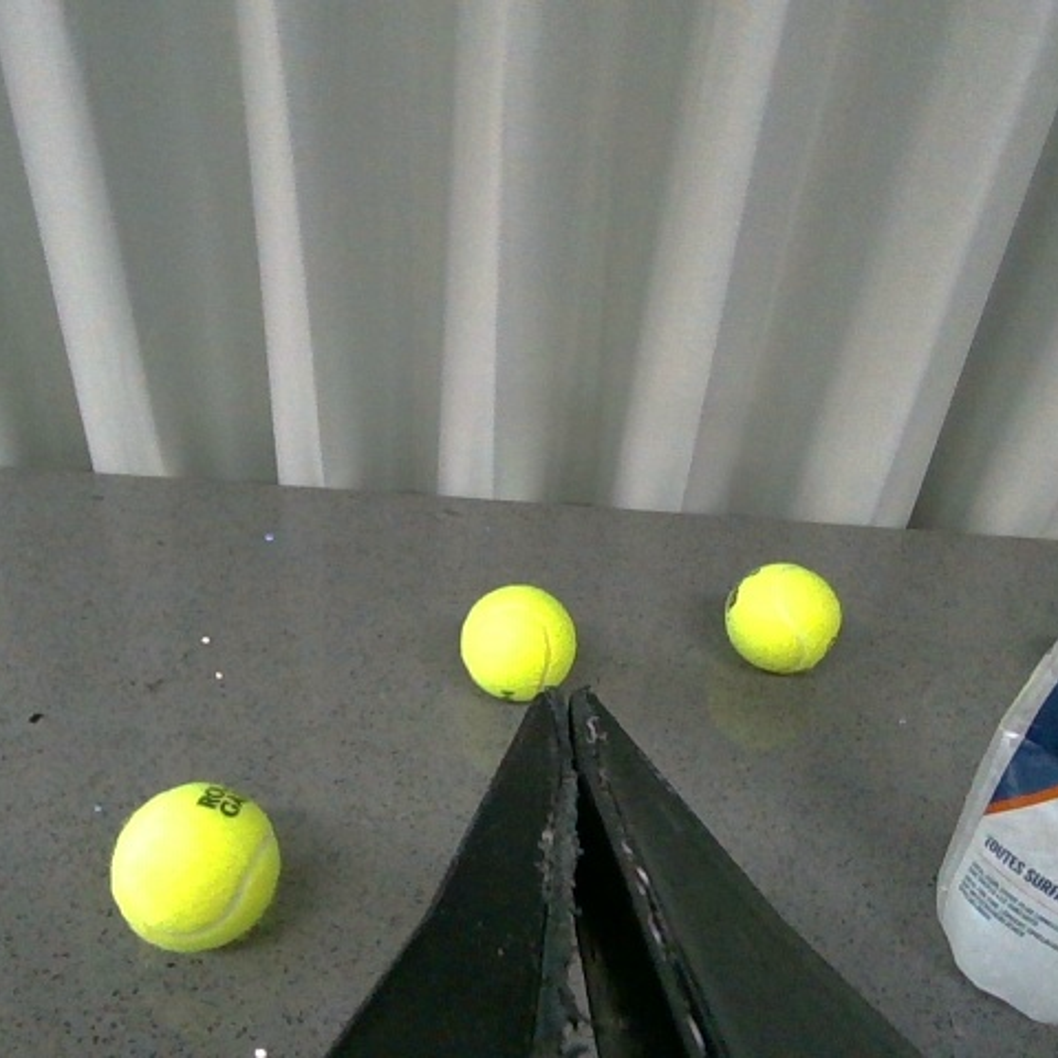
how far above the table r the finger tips ~0.280 metres
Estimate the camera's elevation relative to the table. ~0.350 metres
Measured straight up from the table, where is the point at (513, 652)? ~0.045 metres
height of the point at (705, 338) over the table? ~0.154 metres
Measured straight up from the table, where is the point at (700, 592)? ~0.000 metres
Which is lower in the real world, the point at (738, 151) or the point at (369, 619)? the point at (369, 619)
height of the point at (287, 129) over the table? ~0.279 metres
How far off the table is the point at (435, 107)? ~0.295 metres
